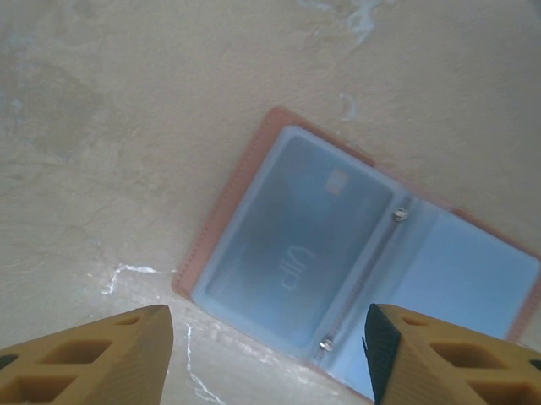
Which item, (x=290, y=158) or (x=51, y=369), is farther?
(x=290, y=158)

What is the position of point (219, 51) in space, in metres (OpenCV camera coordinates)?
(-0.025, -0.075, 0.166)

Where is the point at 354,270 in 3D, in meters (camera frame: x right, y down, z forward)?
(0.040, 0.033, 0.156)

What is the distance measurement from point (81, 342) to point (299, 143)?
115 mm

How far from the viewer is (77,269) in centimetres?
17.0

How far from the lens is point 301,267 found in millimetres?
155

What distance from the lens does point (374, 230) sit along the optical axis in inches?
6.09

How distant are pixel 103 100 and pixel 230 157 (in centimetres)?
7.1

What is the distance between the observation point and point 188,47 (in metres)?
0.17

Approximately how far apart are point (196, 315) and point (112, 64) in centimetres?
13.5

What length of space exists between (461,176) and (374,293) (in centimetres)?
7.3

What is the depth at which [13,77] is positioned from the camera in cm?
17.0

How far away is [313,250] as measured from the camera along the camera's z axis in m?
0.15

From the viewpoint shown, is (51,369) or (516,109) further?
(516,109)

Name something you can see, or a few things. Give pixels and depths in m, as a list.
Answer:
- card holder (245, 190): 0.167 m
- light-blue credit card (283, 253): 0.155 m

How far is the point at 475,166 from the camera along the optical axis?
16.4 cm

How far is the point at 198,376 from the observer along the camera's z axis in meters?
0.17
